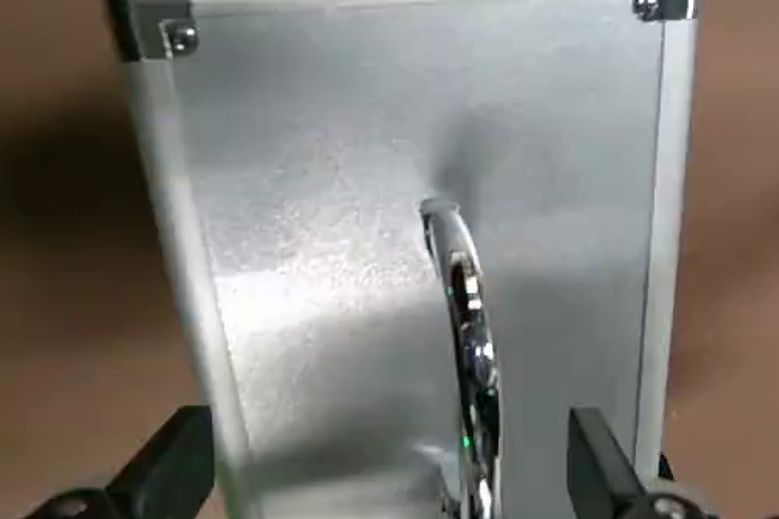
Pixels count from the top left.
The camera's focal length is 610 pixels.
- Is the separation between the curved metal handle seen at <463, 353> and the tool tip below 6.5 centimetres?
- yes
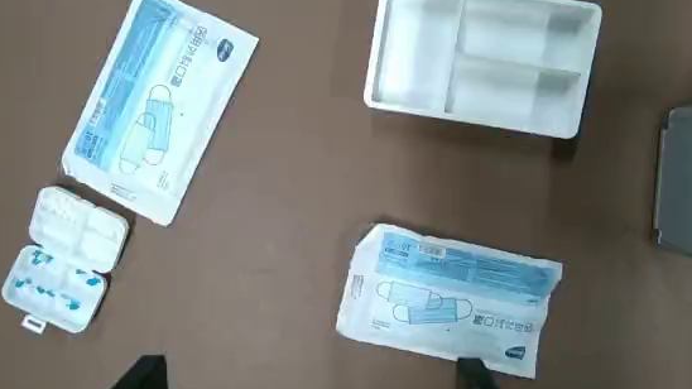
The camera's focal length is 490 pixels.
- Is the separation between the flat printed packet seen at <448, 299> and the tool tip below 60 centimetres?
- yes
